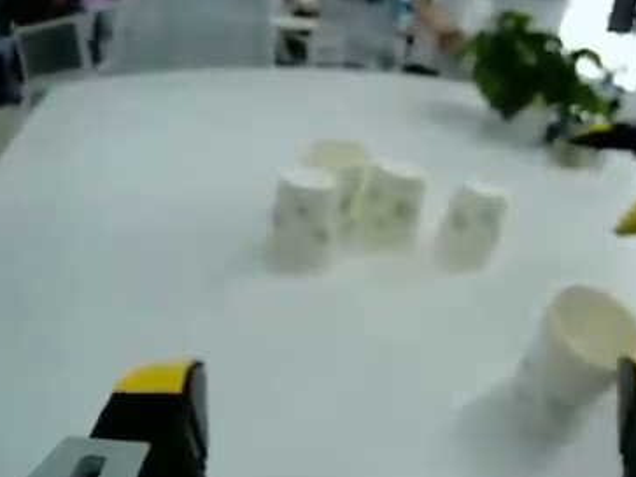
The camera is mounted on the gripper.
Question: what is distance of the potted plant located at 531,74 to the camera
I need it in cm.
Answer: The potted plant located at 531,74 sits about 62.7 cm away.

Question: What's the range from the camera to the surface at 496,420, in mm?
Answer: The camera is 224 mm from the surface at 496,420.

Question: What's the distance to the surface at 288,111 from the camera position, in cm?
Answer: Looks like 72.1 cm.

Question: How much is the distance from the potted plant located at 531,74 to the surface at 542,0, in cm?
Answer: Just about 543.6 cm.

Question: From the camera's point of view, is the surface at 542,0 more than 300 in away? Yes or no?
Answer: no

